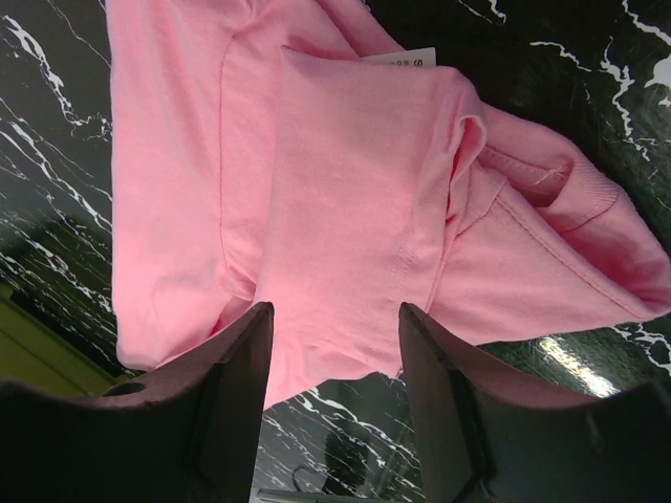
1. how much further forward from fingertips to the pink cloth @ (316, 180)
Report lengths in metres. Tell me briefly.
0.064 metres.
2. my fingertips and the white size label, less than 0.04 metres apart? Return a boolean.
False
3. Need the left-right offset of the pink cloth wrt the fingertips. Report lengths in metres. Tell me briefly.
0.009 metres to the left, more or less.
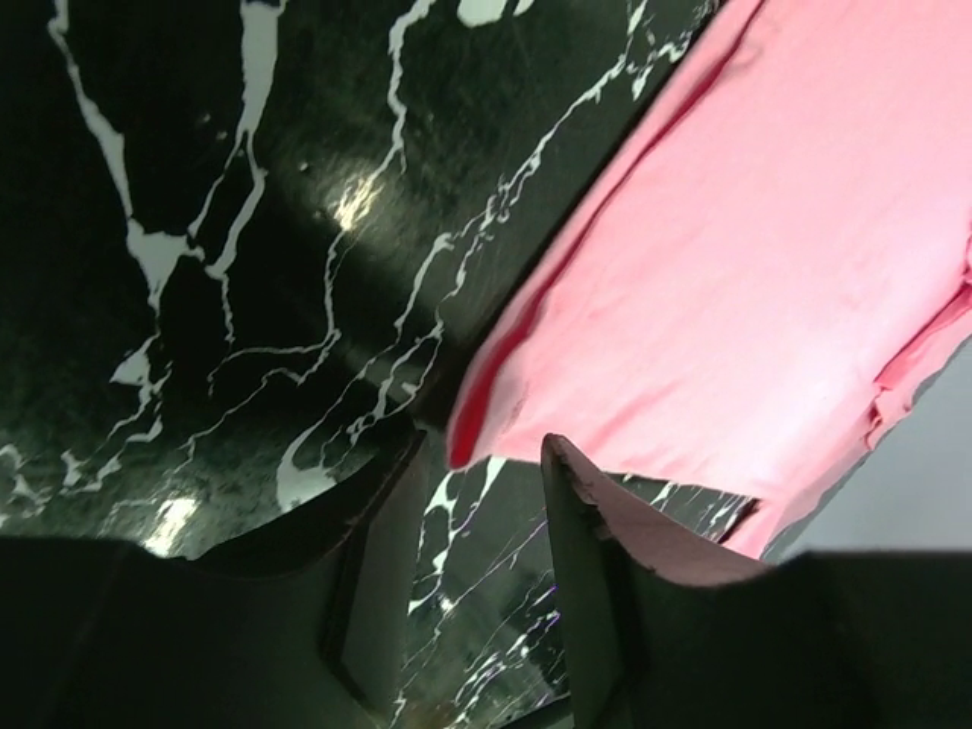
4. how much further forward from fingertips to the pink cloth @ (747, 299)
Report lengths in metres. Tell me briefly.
0.080 metres.
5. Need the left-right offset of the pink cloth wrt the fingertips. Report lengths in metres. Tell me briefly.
0.098 metres to the right, more or less.
